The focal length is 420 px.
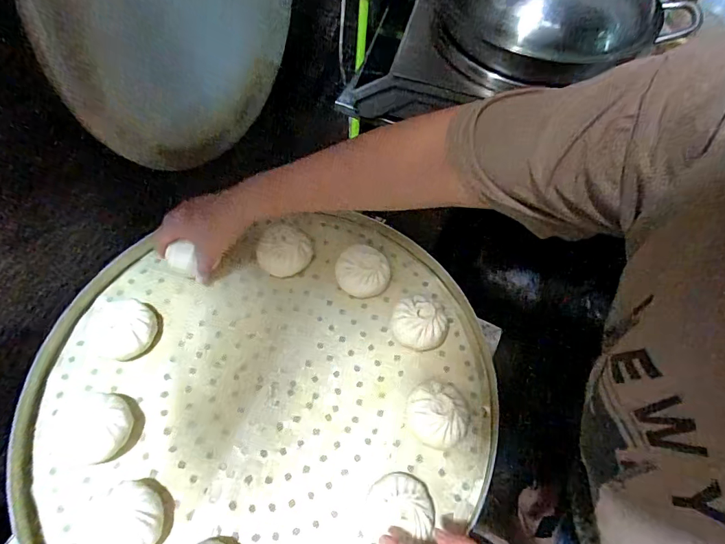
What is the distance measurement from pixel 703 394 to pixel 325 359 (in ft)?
1.178

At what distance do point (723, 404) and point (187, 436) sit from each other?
17.86 inches

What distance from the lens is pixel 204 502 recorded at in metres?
0.421

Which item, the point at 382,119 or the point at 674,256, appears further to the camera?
the point at 382,119

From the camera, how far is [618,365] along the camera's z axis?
0.268 metres

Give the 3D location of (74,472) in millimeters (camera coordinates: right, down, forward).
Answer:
(-290, 202, 421)

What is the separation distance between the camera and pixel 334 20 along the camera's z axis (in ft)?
2.746

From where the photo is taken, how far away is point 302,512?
422 mm

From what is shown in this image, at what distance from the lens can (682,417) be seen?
0.795 feet

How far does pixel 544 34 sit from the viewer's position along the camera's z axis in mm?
603

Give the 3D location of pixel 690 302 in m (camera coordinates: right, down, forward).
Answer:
(0.180, 0.017, 0.230)

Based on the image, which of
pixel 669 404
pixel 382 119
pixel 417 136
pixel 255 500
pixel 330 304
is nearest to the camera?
pixel 669 404

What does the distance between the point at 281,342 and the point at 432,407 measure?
0.636 feet

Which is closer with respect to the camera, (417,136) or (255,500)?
(417,136)

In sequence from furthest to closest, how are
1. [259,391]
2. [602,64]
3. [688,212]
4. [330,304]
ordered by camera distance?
[602,64], [330,304], [259,391], [688,212]

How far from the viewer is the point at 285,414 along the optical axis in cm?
46.6

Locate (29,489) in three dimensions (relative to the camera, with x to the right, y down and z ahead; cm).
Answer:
(-32.5, 21.2, 40.8)

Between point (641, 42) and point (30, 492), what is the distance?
0.929 m

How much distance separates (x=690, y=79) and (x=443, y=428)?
348mm

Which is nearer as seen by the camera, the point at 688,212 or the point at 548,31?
the point at 688,212

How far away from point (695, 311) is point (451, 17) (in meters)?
0.594

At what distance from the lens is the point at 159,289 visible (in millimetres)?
524

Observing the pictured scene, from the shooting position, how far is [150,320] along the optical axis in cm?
47.4
